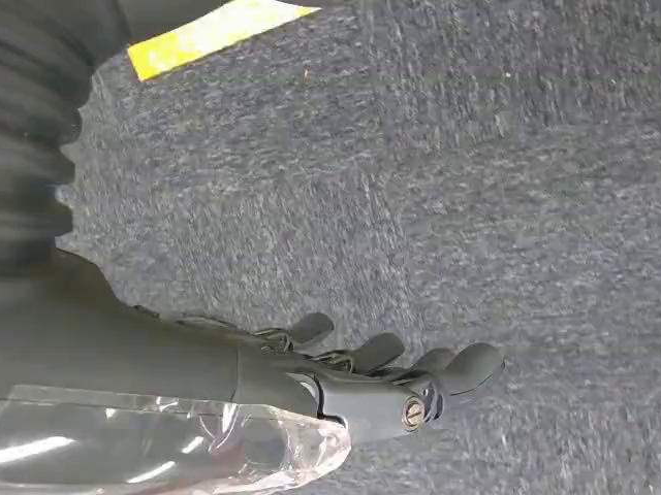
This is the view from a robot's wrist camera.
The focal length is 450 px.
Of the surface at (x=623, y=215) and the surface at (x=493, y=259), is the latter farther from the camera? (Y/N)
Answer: Y
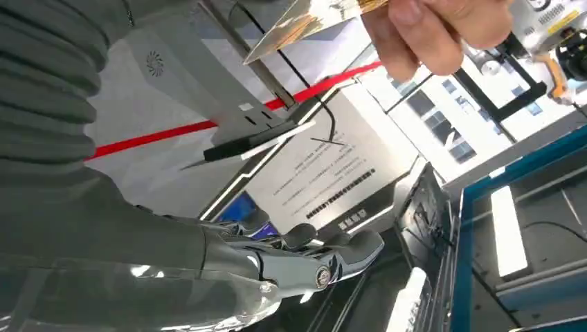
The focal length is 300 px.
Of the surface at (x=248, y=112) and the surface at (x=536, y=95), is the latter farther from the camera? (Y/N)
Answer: Y
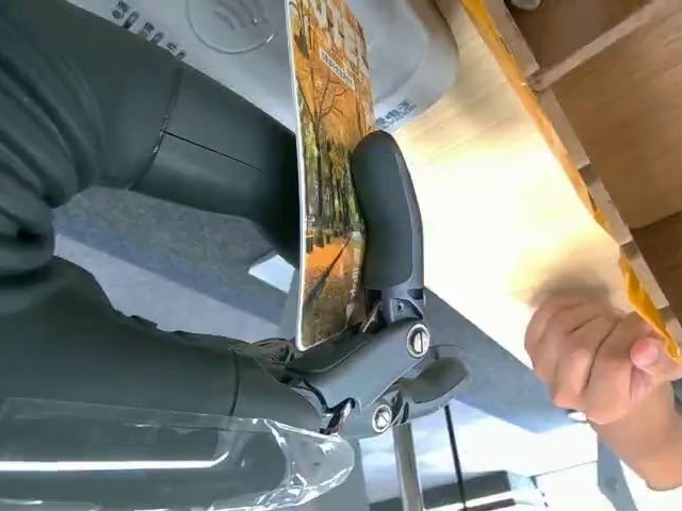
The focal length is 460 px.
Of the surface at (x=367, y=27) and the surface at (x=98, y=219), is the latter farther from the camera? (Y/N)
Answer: Y
